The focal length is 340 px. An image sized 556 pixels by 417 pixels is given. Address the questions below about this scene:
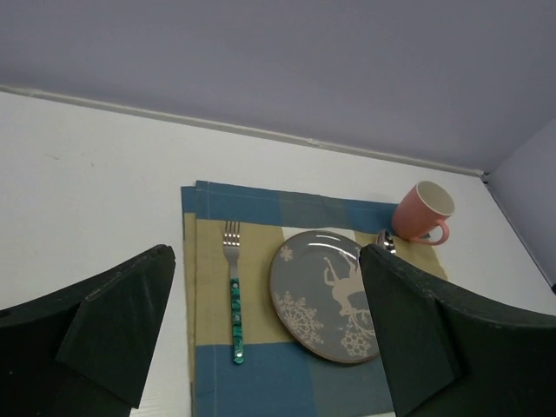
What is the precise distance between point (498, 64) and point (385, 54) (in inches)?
9.97

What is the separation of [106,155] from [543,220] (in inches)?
38.14

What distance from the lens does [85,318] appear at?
8.4 cm

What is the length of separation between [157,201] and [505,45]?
71.3 cm

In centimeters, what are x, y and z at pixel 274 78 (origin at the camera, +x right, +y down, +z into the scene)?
(-1.1, -25.8, 64.8)

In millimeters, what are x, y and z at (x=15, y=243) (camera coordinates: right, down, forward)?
(-327, 37, 415)

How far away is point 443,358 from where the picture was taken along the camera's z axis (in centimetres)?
7.7

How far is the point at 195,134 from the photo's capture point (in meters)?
0.654

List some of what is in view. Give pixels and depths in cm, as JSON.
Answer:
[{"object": "fork", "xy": [234, 295], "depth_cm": 46.6}]

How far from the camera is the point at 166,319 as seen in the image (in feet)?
1.375

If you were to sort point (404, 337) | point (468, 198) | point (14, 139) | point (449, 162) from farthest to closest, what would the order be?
1. point (449, 162)
2. point (468, 198)
3. point (14, 139)
4. point (404, 337)

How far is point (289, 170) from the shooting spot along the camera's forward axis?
0.676m

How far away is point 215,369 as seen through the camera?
0.400 m

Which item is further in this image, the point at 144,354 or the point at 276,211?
the point at 276,211

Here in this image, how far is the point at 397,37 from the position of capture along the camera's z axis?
614 mm

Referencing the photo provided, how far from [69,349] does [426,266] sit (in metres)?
0.641

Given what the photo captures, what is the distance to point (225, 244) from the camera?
51.6cm

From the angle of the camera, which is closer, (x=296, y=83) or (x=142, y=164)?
(x=142, y=164)
